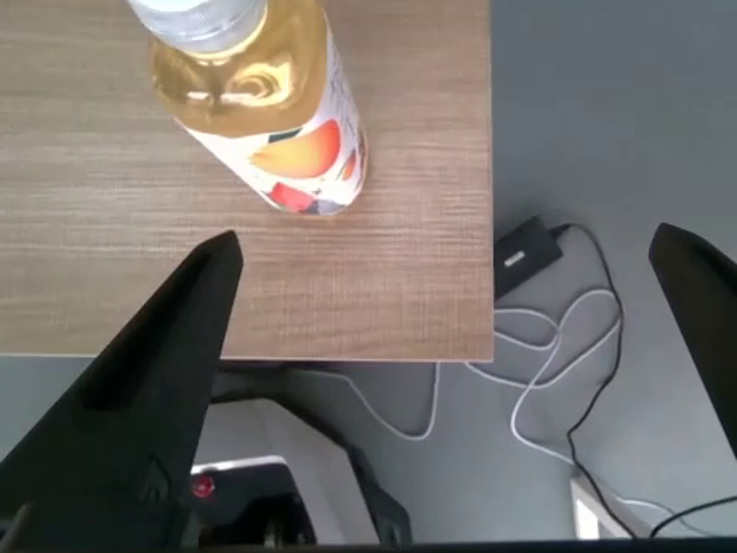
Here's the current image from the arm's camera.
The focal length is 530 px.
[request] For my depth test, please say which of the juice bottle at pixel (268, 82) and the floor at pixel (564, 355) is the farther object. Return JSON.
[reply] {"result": "floor"}
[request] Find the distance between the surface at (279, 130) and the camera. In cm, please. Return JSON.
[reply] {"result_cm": 19.5}
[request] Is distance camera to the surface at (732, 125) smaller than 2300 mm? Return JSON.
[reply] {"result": true}
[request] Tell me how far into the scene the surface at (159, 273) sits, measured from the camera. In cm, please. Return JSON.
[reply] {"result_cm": 32.4}
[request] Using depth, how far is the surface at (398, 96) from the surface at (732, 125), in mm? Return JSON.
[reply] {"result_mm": 1053}
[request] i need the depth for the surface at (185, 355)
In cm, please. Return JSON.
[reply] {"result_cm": 9.2}
